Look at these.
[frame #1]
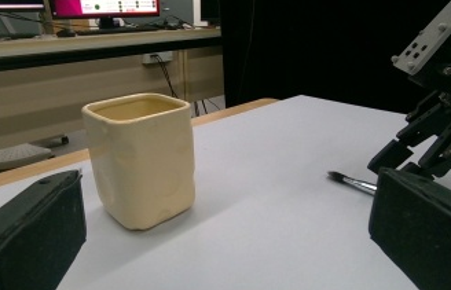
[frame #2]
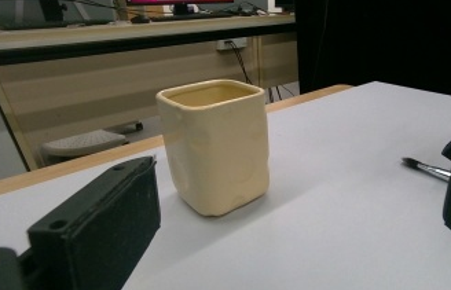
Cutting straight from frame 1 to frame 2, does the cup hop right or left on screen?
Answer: Right.
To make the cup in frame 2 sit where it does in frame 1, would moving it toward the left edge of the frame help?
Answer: Yes.
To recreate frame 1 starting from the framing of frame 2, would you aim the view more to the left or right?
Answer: Right.
